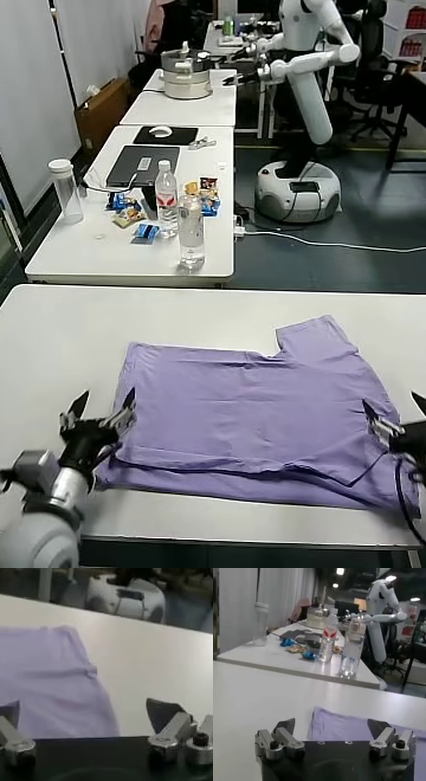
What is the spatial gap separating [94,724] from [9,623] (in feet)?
0.81

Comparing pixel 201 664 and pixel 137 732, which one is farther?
pixel 201 664

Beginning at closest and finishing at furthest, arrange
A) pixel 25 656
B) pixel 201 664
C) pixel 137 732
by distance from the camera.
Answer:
1. pixel 137 732
2. pixel 25 656
3. pixel 201 664

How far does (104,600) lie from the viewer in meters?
2.23

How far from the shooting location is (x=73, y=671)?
442mm

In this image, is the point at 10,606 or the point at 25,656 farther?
the point at 10,606

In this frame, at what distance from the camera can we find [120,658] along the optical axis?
49.3cm

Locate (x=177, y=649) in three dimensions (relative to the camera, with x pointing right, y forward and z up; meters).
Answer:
(0.115, 0.550, 0.041)

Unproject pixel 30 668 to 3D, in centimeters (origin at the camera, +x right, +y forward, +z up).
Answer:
(-9.9, 42.7, 0.7)

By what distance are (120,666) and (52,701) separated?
5.02 inches

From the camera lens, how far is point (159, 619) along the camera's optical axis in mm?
2395

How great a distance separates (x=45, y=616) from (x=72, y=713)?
244 mm

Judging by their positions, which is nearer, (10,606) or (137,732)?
(137,732)

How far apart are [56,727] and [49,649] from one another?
156 mm

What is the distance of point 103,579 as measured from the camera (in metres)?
2.46

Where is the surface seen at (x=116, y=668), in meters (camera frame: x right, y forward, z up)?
(0.014, 0.467, 0.008)

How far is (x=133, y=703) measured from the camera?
1.349 feet

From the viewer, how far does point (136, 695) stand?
0.43 metres

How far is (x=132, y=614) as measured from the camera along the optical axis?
7.370 ft

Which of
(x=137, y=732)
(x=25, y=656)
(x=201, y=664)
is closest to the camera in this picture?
(x=137, y=732)

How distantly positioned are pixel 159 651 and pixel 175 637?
69mm

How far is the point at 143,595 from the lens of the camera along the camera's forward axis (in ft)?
7.58

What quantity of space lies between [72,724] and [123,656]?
0.567 feet
